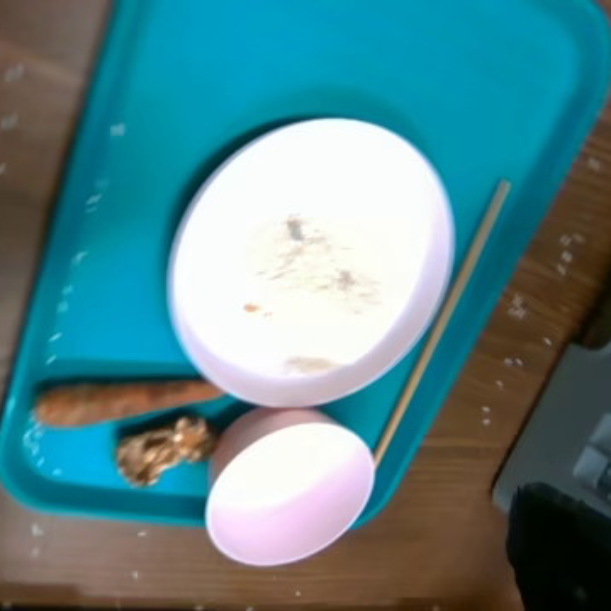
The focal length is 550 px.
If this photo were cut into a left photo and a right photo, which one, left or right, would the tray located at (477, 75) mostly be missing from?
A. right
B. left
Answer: B
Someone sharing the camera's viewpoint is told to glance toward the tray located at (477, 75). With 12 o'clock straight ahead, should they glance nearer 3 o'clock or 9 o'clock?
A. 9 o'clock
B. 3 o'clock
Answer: B
